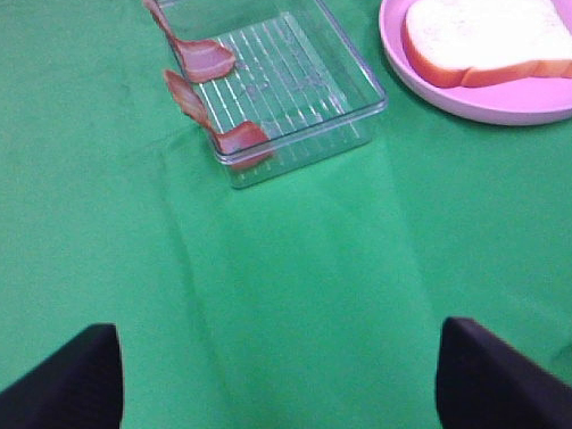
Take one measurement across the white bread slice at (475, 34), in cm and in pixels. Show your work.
True size ≈ 13.1 cm
Opposite edges: (403, 41), (565, 26)
Size in pixels = √((565 − 403)² + (41 − 26)²) = 163 px
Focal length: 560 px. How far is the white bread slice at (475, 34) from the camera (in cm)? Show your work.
Distance from the camera = focal length × true size / size in pixels = 560 × 13.1 / 163 = 45.0 cm
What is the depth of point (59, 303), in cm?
39.1
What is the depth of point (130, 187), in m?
0.440
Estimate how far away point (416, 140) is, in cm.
44.8
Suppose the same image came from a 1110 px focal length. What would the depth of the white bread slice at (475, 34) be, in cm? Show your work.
Distance from the camera = focal length × true size / size in pixels = 1110 × 13.1 / 163 = 89.2 cm
